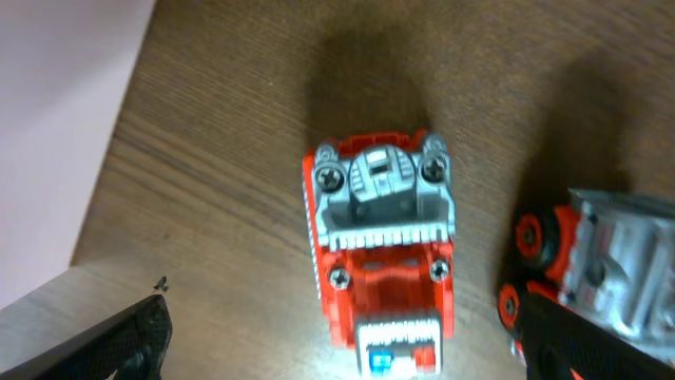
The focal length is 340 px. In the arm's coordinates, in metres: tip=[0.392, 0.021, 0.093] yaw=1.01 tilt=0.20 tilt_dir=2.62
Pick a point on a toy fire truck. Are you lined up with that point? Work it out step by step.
Toy fire truck: pixel (378, 194)
Where the gripper would land: (335, 253)
Gap right in the picture ≈ 0.016 m
Gap up in the picture ≈ 0.023 m
Picture right, in the arm's axes = (cos(yaw), sin(yaw)) = (cos(1.01), sin(1.01)) = (0.532, 0.847)
Picture up, in the arm's axes = (-sin(yaw), cos(yaw)) = (-0.847, 0.532)
Move = gap right × picture right + gap up × picture up = 0.016 × (0.532, 0.847) + 0.023 × (-0.847, 0.532) = (-0.011, 0.026) m
Goal = tip + move = (0.392, 0.021) + (-0.011, 0.026) = (0.381, 0.047) m
Distance to move = √((-0.011)² + 0.026²) = 0.028 m
Lined up (within 0.02 m)? 0.028 ≥ 0.02, so no
